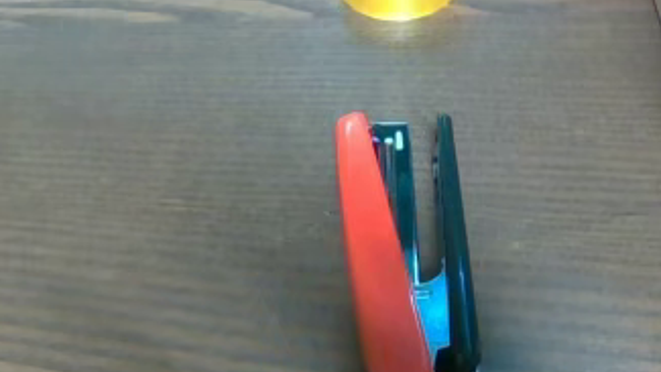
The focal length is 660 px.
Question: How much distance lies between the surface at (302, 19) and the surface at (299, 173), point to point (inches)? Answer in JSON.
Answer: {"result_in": 3.4}

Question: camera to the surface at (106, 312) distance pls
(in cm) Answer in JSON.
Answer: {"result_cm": 21.1}

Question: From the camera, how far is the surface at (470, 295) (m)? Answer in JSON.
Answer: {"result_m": 0.192}

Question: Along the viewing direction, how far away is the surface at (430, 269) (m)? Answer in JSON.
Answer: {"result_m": 0.215}

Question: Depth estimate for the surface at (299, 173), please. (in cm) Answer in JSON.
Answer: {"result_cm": 24.2}

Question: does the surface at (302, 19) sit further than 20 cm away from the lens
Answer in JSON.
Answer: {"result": true}

